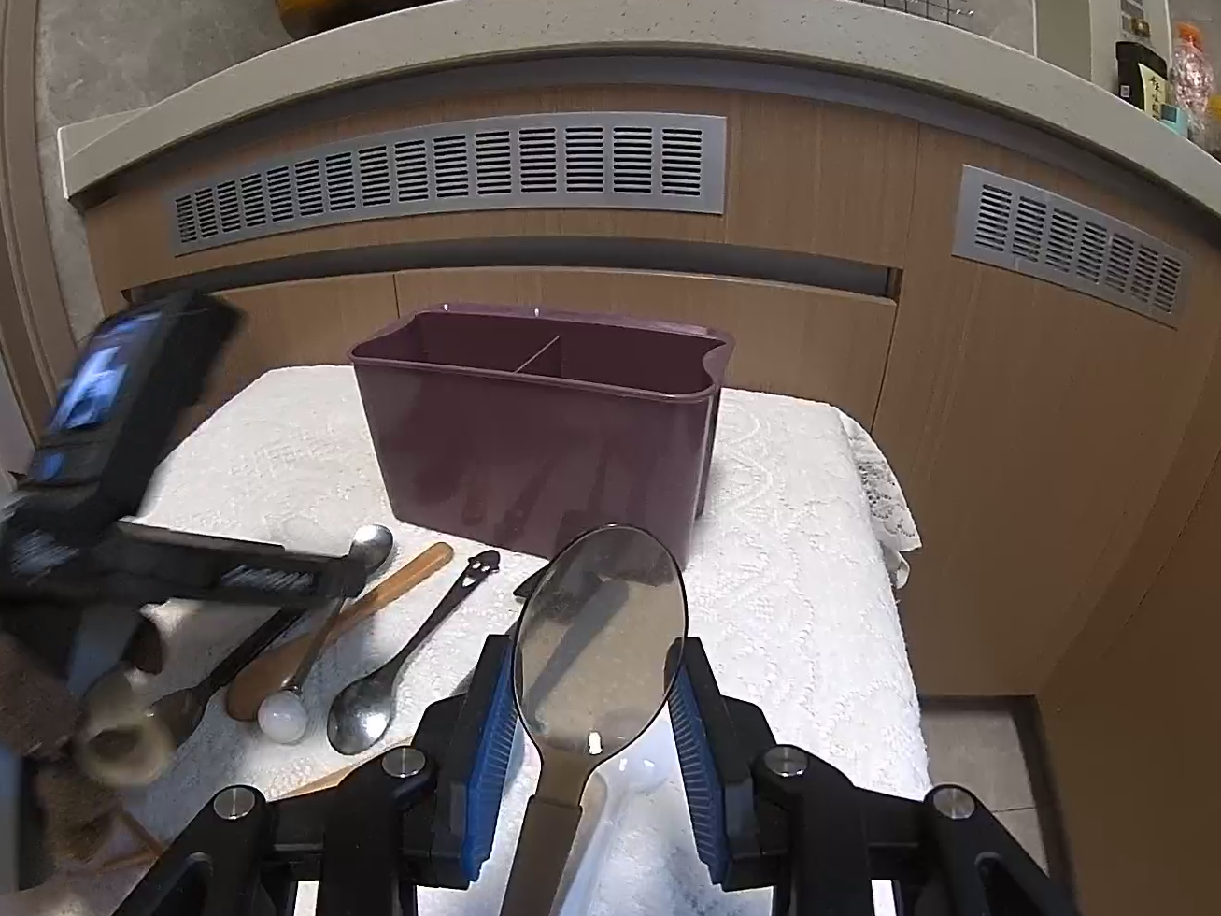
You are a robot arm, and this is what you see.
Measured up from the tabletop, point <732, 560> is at 0.0 cm.
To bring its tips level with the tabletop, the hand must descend 10.0 cm.
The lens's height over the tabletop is 20.6 cm.
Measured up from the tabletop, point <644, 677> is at 10.5 cm.
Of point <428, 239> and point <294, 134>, point <294, 134> is higher.
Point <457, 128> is 21.9 cm above the tabletop.
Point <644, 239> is 12.1 cm above the tabletop.
